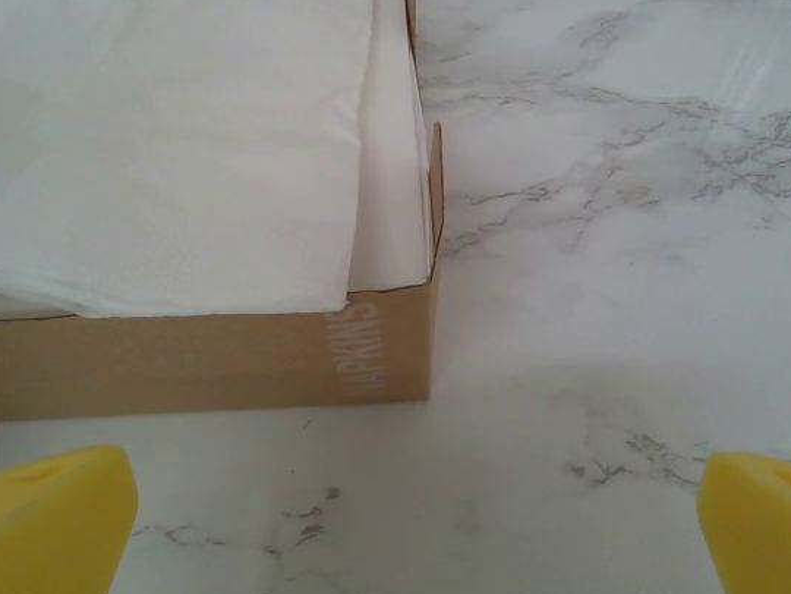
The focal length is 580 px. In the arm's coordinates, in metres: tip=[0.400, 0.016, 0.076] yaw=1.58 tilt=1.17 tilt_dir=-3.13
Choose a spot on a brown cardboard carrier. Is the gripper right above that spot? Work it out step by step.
Brown cardboard carrier: at (59, 367)
Spot straight below the gripper: (420, 570)
Gap right in the image ≈ -0.087 m
Gap up in the image ≈ 0.036 m
Image right, in the arm's axes = (cos(yaw), sin(yaw)) = (cos(1.58), sin(1.58)) = (-0.009, 1.000)
Image up, in the arm's axes = (-sin(yaw), cos(yaw)) = (-1.000, -0.009)
Move = gap right * image right + gap up * image up = -0.087 * (-0.009, 1.000) + 0.036 * (-1.000, -0.009) = (-0.035, -0.087) m
Goal = tip + move = (0.400, 0.016) + (-0.035, -0.087) = (0.365, -0.071) m
Distance to move = sqrt((-0.035)^2 + (-0.087)^2) = 0.094 m
Lined up (within 0.02 m)? 0.094 >= 0.02, so no
